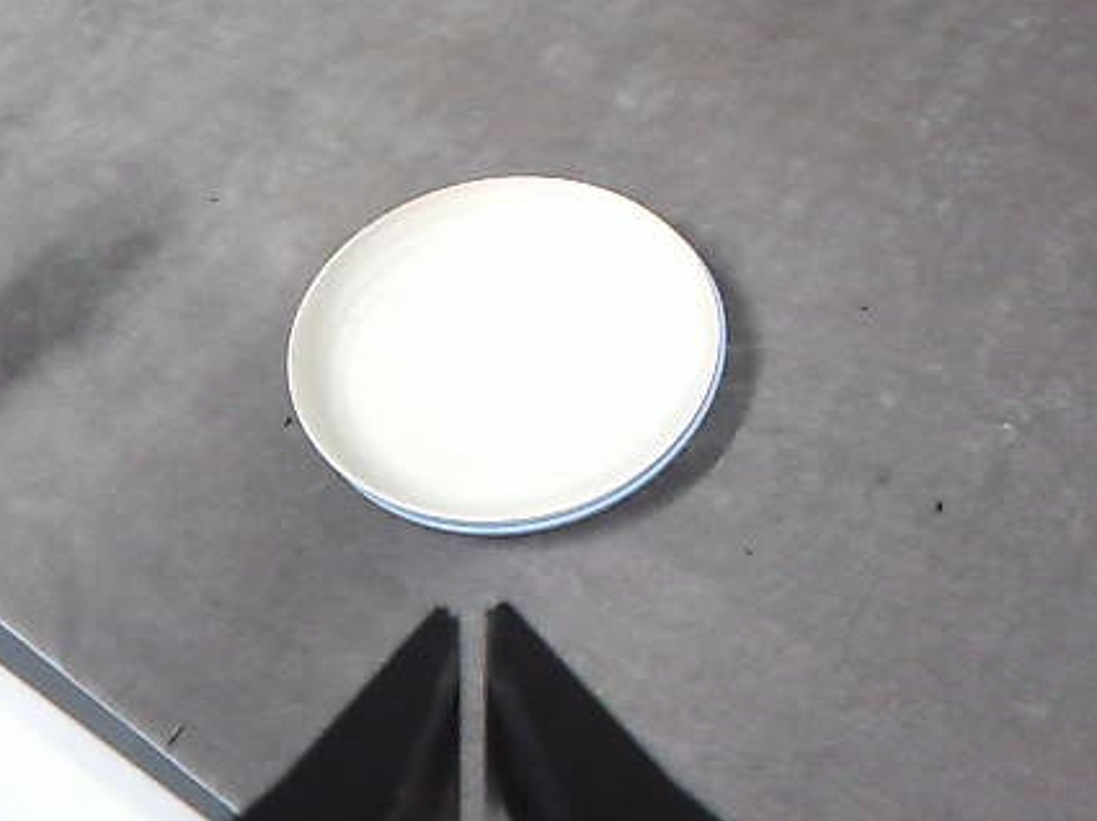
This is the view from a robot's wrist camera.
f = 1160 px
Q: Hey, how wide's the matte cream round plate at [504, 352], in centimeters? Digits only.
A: 19.4
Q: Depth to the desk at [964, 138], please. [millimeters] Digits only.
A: 584
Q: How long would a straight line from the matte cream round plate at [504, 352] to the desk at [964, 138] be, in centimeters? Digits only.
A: 25.6
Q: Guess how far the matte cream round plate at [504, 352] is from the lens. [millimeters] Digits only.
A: 554
